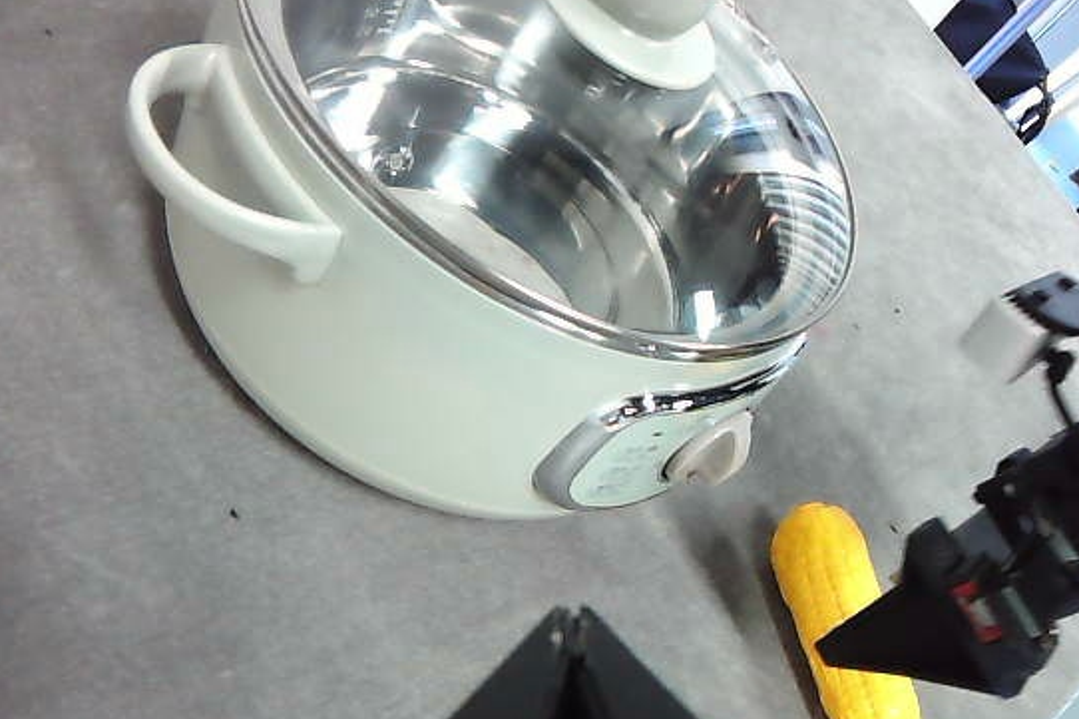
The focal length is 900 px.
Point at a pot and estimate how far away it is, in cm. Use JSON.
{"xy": [417, 355], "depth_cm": 27.4}
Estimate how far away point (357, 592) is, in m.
0.336
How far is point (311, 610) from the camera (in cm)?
32.5
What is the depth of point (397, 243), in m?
0.249
